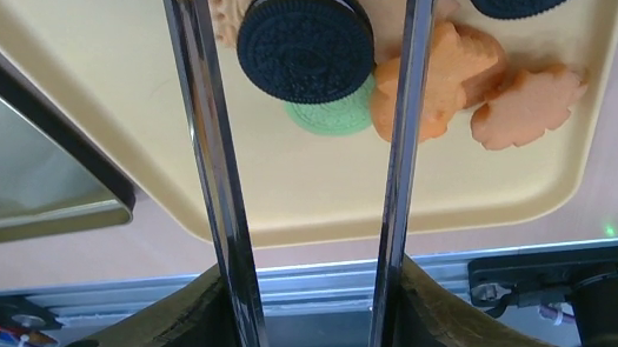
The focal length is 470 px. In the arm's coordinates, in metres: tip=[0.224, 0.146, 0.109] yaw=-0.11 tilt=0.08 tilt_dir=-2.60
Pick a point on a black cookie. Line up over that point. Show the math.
Black cookie: pixel (306, 39)
Where the gripper would land: (331, 98)
Error right in the image ~ -0.007 m
Error up in the image ~ 0.043 m
Image right, in the arm's axes = (cos(yaw), sin(yaw)) = (cos(-0.11), sin(-0.11)) = (0.994, -0.110)
Image up, in the arm's axes = (-sin(yaw), cos(yaw)) = (0.110, 0.994)
Move = error right * image right + error up * image up = -0.007 * (0.994, -0.110) + 0.043 * (0.110, 0.994) = (-0.002, 0.044) m
Target = tip + move = (0.224, 0.146) + (-0.002, 0.044) = (0.222, 0.190) m
Distance to move = sqrt((-0.002)**2 + 0.044**2) = 0.044 m
Already lined up (within 0.02 m)? 0.044 >= 0.02, so no
